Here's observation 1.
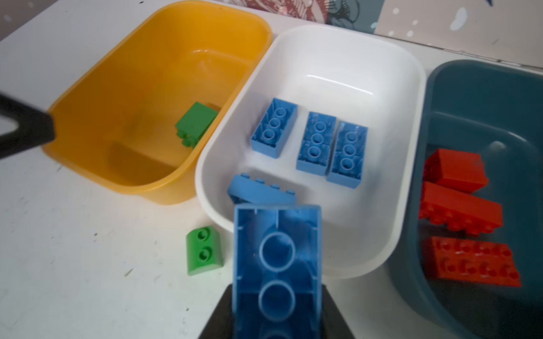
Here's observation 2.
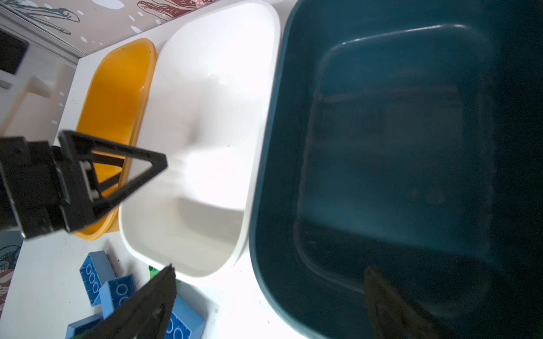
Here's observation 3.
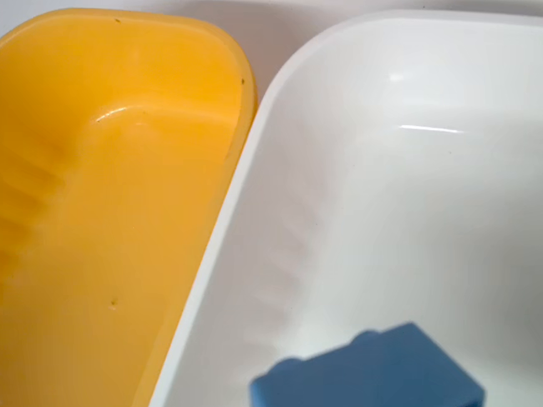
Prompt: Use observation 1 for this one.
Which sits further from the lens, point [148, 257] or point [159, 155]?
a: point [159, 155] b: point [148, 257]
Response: a

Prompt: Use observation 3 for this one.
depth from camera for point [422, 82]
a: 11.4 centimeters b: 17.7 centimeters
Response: b

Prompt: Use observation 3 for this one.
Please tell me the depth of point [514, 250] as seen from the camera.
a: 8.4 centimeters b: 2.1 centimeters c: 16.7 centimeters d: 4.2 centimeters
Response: c

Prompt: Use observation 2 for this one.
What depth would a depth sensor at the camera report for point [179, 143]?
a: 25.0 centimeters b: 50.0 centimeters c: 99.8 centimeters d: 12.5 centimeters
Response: a

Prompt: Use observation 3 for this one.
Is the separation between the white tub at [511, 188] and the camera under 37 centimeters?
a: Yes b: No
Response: a

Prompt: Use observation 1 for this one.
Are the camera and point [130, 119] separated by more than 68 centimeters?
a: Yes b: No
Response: b

